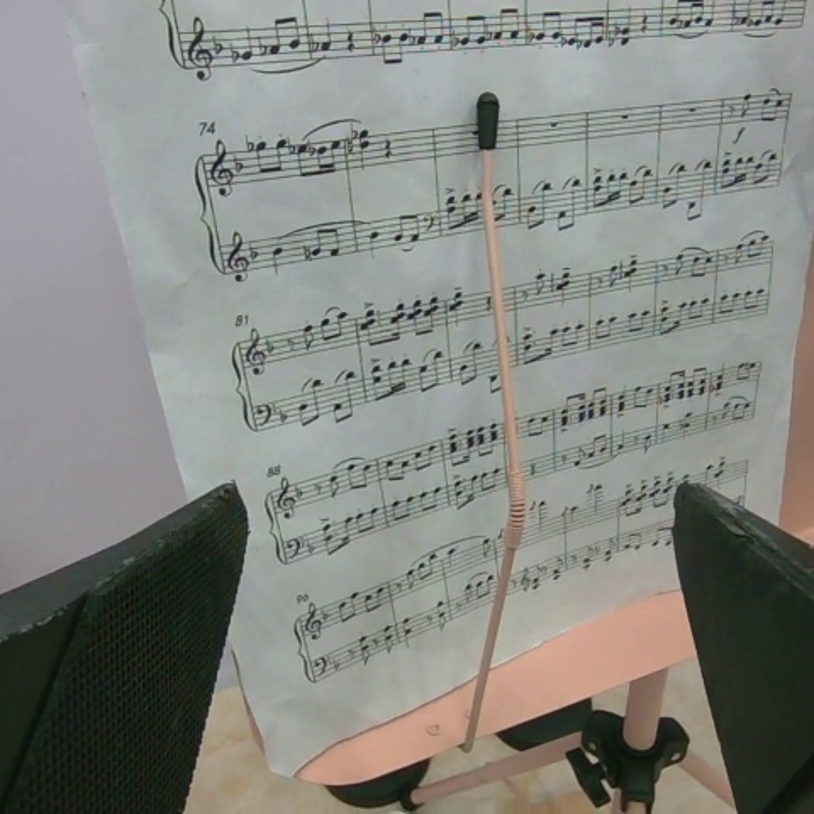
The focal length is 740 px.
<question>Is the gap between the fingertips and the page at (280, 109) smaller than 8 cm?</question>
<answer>No</answer>
